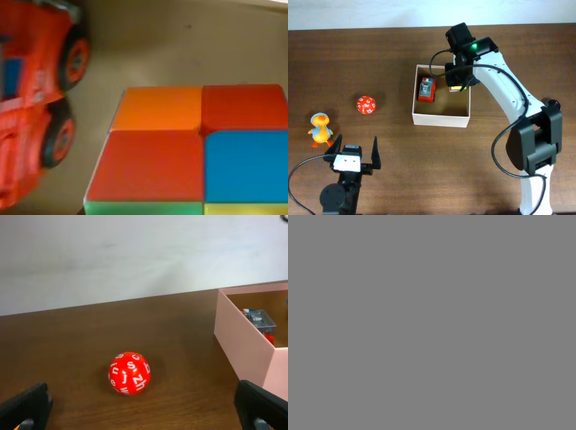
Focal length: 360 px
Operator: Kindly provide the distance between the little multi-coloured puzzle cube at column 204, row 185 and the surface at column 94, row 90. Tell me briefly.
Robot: Approximately 136 millimeters.
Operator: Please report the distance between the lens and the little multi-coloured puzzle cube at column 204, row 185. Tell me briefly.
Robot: Close to 76 millimeters.
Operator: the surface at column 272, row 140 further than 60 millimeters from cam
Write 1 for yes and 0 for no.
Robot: 1
